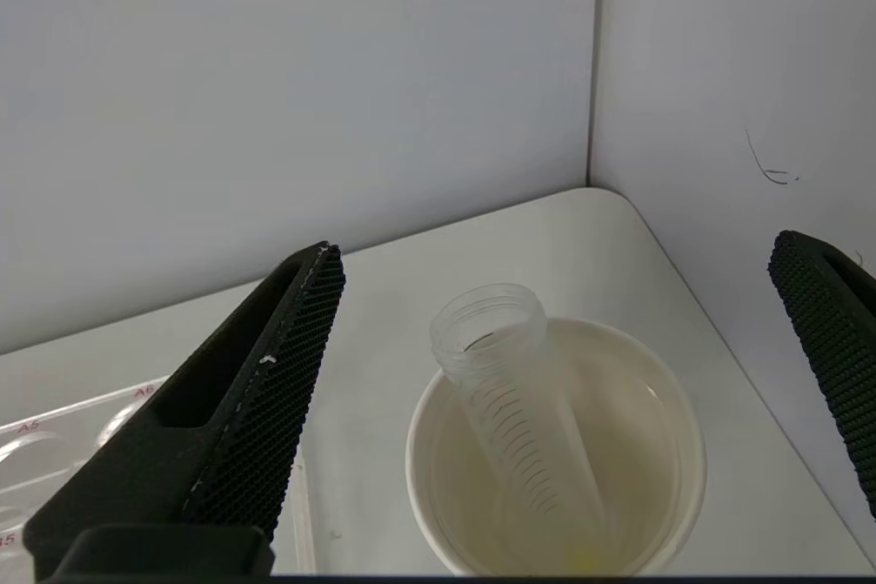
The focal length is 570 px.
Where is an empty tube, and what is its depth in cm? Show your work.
Position in the image: (517, 401)
Edge pixels: (484, 449), (573, 416)
Size in the image = sqrt((573 - 484)^2 + (449 - 416)^2) = 95 px
Real size ≈ 2.8 cm
Depth = focal length * real size / size in the image = 570 * 2.8 / 95 = 16.8 cm
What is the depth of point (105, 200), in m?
0.259
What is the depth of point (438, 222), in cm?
34.0
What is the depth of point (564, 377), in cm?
16.9
